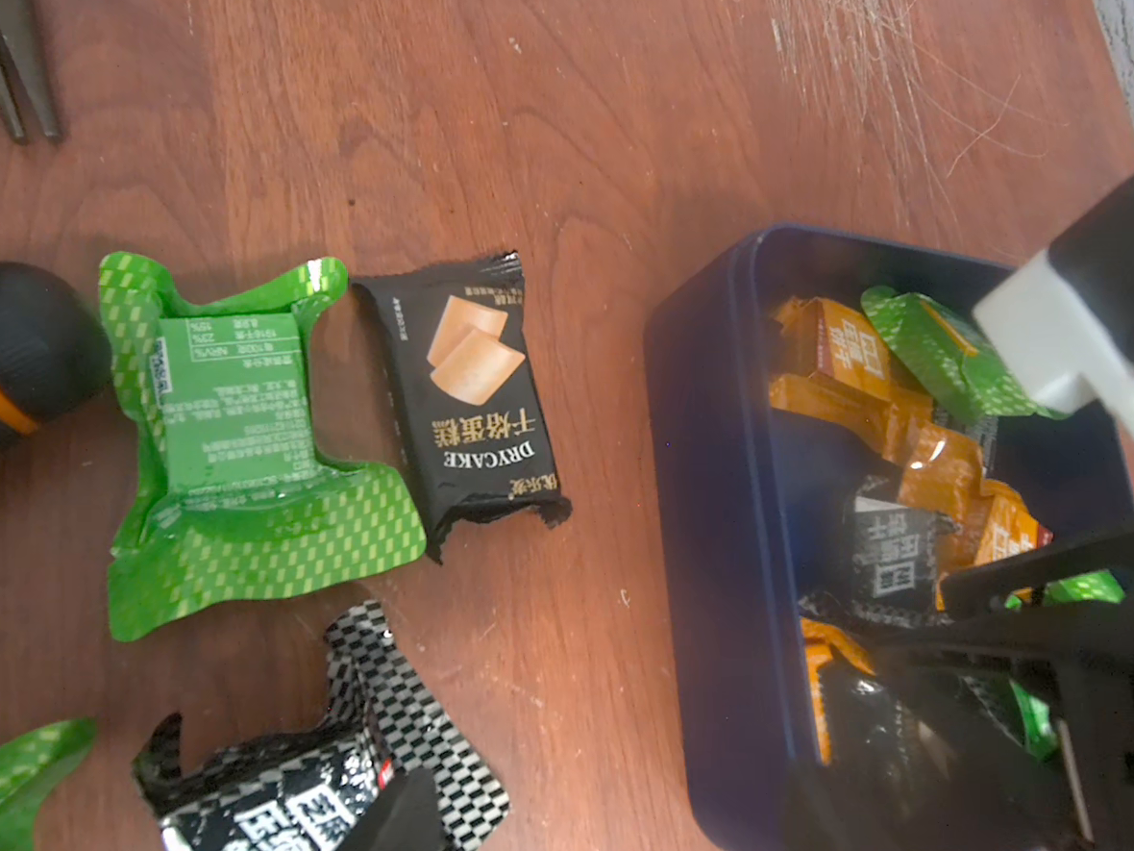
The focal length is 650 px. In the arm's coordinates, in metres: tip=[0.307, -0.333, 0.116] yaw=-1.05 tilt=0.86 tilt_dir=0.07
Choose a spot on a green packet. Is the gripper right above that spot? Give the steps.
Green packet: at (255, 520)
Going straight down, the gripper lands at: (452, 714)
Gap right in the image ≈ -0.055 m
Gap up in the image ≈ 0.045 m
Image right, in the arm's axes = (cos(yaw), sin(yaw)) = (cos(-1.05), sin(-1.05)) = (0.498, -0.867)
Image up, in the arm's axes = (-sin(yaw), cos(yaw)) = (0.867, 0.498)
Move = gap right · image right + gap up · image up = -0.055 · (0.498, -0.867) + 0.045 · (0.867, 0.498) = (0.012, 0.070) m
New position = tip + move = (0.307, -0.333) + (0.012, 0.070) = (0.319, -0.263) m
Length of the move = √(0.012² + 0.070²) = 0.071 m
Lined up (within 0.02 m)? 0.071 ≥ 0.02, so no
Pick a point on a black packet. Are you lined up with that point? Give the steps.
Black packet: at (466, 396)
Going straight down, the gripper lands at: (452, 714)
Gap right in the image ≈ -0.006 m (measured parallel to the ground, though from here the point appears right of the landing spot)
Gap up in the image ≈ 0.083 m
Image right, in the arm's axes = (cos(yaw), sin(yaw)) = (cos(-1.05), sin(-1.05)) = (0.498, -0.867)
Image up, in the arm's axes = (-sin(yaw), cos(yaw)) = (0.867, 0.498)
Move = gap right · image right + gap up · image up = -0.006 · (0.498, -0.867) + 0.083 · (0.867, 0.498) = (0.069, 0.047) m
New position = tip + move = (0.307, -0.333) + (0.069, 0.047) = (0.376, -0.286) m
Length of the move = √(0.069² + 0.047²) = 0.083 m
Lined up (within 0.02 m)? 0.083 ≥ 0.02, so no
